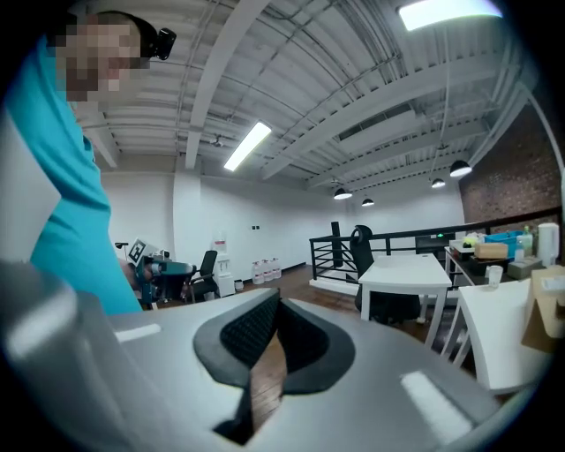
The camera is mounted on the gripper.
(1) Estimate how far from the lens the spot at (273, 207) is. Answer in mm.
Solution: The depth is 4136 mm.
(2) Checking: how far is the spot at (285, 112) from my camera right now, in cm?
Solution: The camera is 206.6 cm from the spot at (285, 112).
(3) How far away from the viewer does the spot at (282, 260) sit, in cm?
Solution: The camera is 399.1 cm from the spot at (282, 260).
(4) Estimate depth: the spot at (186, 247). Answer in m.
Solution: That's 2.611 m.
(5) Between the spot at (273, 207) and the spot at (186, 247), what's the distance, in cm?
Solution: 262.9 cm
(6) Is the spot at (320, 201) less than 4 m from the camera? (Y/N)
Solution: N.
